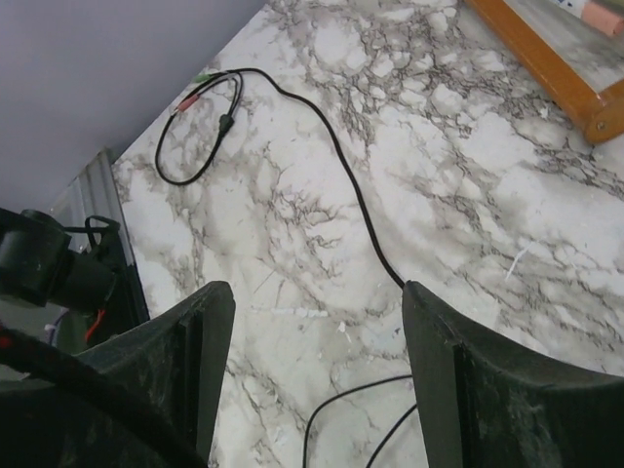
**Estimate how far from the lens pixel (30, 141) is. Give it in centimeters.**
65.6cm.

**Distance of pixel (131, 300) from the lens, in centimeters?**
48.7cm.

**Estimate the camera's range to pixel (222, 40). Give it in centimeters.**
67.8cm.

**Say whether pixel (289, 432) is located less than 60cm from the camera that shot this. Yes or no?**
Yes.

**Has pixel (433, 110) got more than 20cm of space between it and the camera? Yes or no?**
Yes.

